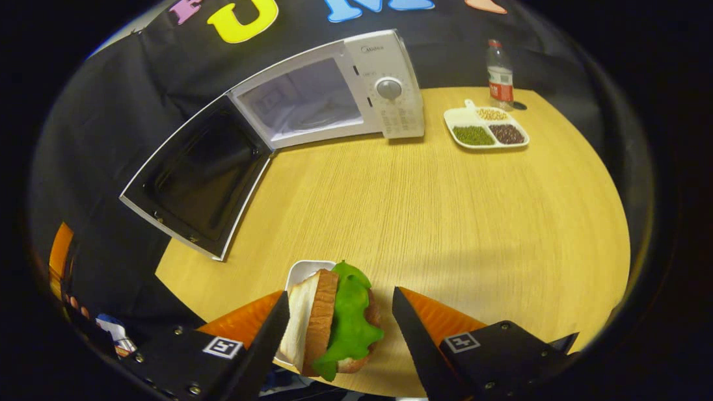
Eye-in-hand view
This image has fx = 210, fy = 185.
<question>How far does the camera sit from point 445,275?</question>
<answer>21.1cm or so.</answer>
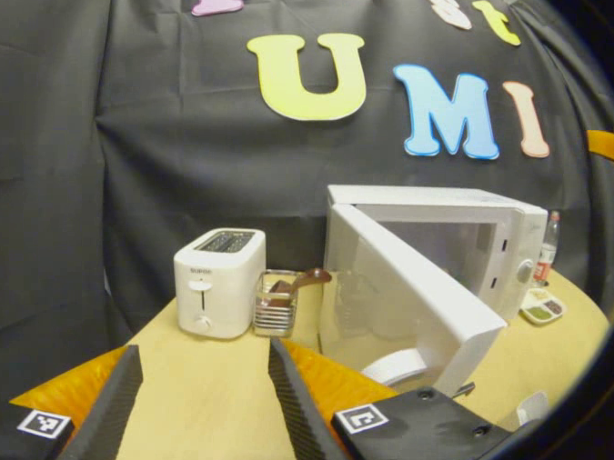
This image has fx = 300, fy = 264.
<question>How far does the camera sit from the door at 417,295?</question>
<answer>18.5cm or so.</answer>
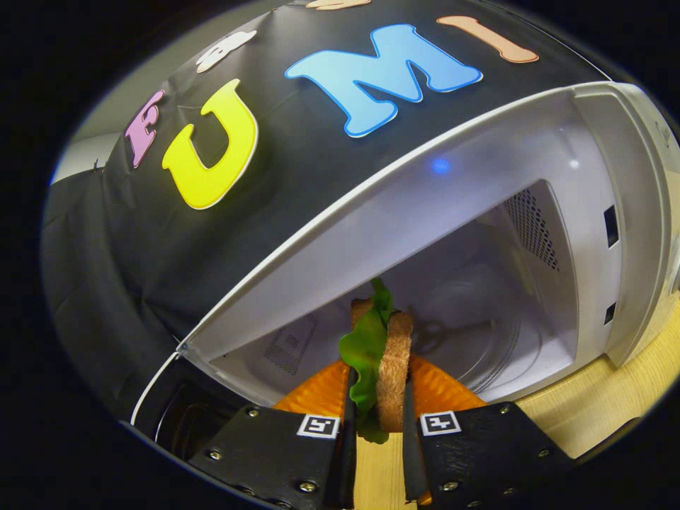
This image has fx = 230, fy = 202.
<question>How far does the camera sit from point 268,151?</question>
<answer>39.5cm or so.</answer>
